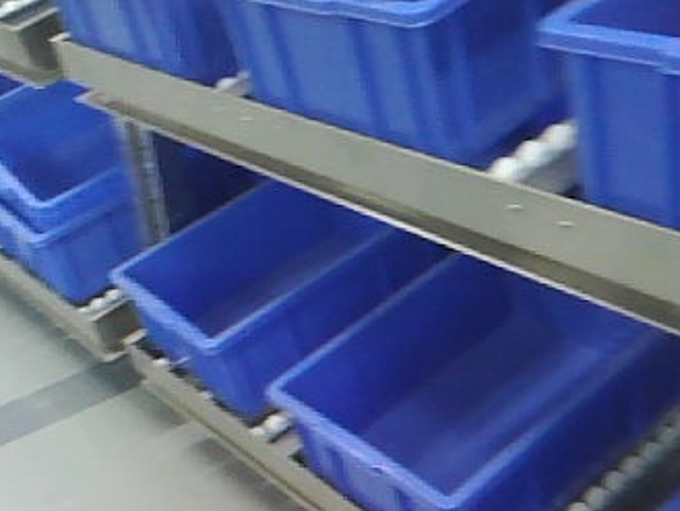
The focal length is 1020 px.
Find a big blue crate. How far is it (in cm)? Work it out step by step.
Position in the image: (486, 394)
Opposite edges: (403, 292), (577, 493)
Apparent size = √((577 − 403)² + (493 − 292)²) = 266 px
Real size ≈ 35.5 cm
Depth = focal length × real size / apparent size = 1020 × 35.5 / 266 = 136.1 cm
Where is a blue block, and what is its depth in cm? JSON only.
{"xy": [261, 280], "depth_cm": 180.4}
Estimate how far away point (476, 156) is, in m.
0.97
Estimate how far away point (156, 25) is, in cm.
125.9
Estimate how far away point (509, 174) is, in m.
0.93
